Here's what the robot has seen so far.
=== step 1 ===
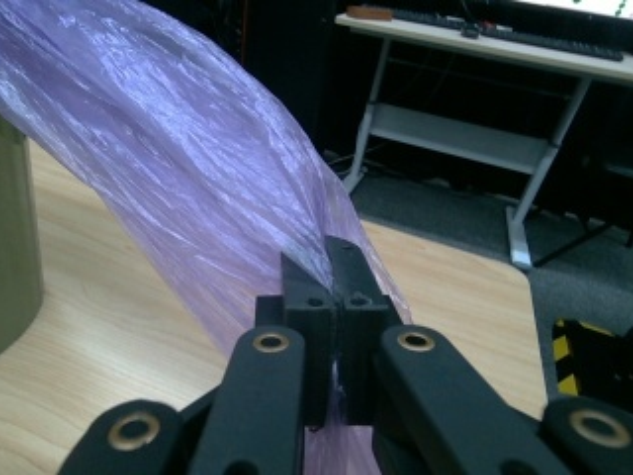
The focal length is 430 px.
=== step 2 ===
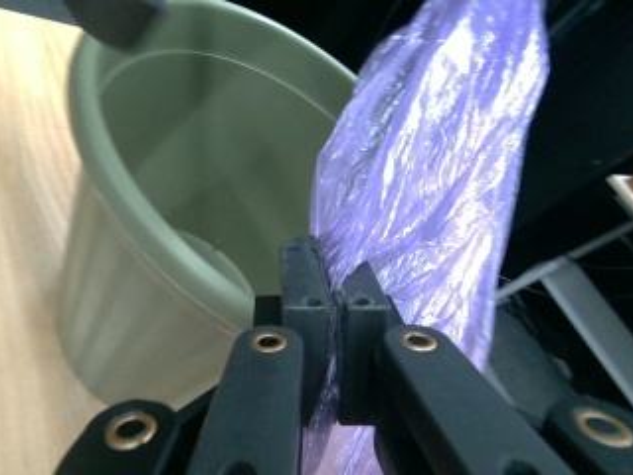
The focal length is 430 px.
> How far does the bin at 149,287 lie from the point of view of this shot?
around 0.16 metres
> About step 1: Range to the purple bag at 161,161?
around 0.12 metres
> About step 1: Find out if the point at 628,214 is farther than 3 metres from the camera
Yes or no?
no
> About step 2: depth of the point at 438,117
around 0.12 metres
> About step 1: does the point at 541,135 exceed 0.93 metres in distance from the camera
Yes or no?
yes
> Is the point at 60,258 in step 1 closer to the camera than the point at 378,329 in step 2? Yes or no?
no
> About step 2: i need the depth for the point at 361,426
around 0.08 metres
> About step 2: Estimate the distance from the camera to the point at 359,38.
around 1.55 metres
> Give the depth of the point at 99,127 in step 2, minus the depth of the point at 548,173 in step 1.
-1.81 metres
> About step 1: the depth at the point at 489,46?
around 1.37 metres
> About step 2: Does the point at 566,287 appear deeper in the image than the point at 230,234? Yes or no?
yes
